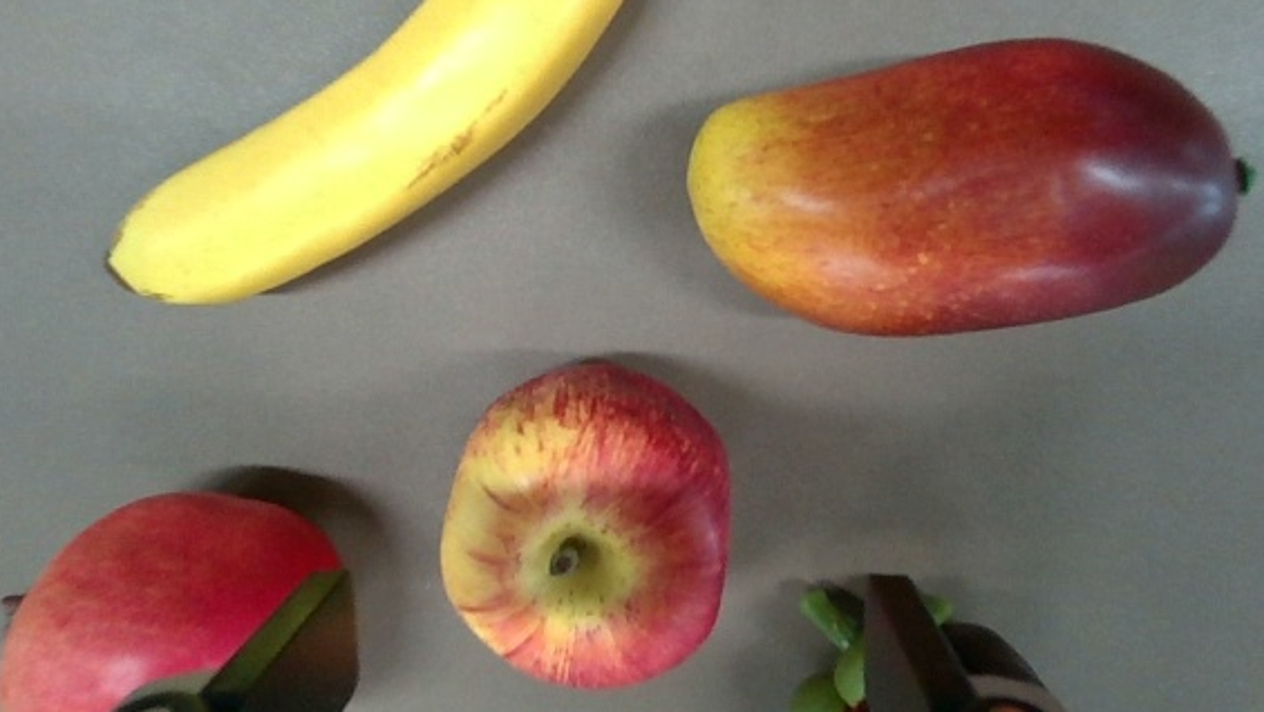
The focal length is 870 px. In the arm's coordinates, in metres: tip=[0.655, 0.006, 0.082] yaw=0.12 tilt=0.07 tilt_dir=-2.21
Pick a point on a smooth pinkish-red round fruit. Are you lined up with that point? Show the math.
Smooth pinkish-red round fruit: at (157, 592)
Spot straight below the gripper: (622, 564)
Offset right in the image ≈ -0.110 m
Offset up in the image ≈ -0.010 m
Image right, in the arm's axes = (cos(yaw), sin(yaw)) = (cos(0.12), sin(0.12)) = (0.993, 0.120)
Image up, in the arm's axes = (-sin(yaw), cos(yaw)) = (-0.120, 0.993)
Move = offset right × image right + offset up × image up = -0.110 × (0.993, 0.120) + (-0.010) × (-0.120, 0.993) = (-0.108, -0.023) m
New position = tip + move = (0.655, 0.006) + (-0.108, -0.023) = (0.547, -0.017) m
Length of the move = √((-0.108)² + (-0.023)²) = 0.110 m
Lined up (within 0.02 m)? 0.110 ≥ 0.02, so no
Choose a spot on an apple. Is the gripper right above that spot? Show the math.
Apple: at (585, 520)
Spot straight below the gripper: (622, 564)
Offset right in the image ≈ -0.008 m
Offset up in the image ≈ 0.009 m
Image right, in the arm's axes = (cos(yaw), sin(yaw)) = (cos(0.12), sin(0.12)) = (0.993, 0.120)
Image up, in the arm's axes = (-sin(yaw), cos(yaw)) = (-0.120, 0.993)
Move = offset right × image right + offset up × image up = -0.008 × (0.993, 0.120) + 0.009 × (-0.120, 0.993) = (-0.009, 0.008) m
New position = tip + move = (0.655, 0.006) + (-0.009, 0.008) = (0.646, 0.014) m
Length of the move = √((-0.009)² + 0.008²) = 0.012 m
Lined up (within 0.02 m)? 0.012 < 0.02, so yes
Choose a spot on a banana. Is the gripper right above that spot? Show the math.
Banana: at (341, 166)
Spot straight below the gripper: (622, 564)
Offset right in the image ≈ -0.066 m
Offset up in the image ≈ 0.087 m
Image right, in the arm's axes = (cos(yaw), sin(yaw)) = (cos(0.12), sin(0.12)) = (0.993, 0.120)
Image up, in the arm's axes = (-sin(yaw), cos(yaw)) = (-0.120, 0.993)
Move = offset right × image right + offset up × image up = -0.066 × (0.993, 0.120) + 0.087 × (-0.120, 0.993) = (-0.076, 0.078) m
New position = tip + move = (0.655, 0.006) + (-0.076, 0.078) = (0.579, 0.084) m
Length of the move = √((-0.076)² + 0.078²) = 0.109 m
Lined up (within 0.02 m)? 0.109 ≥ 0.02, so no
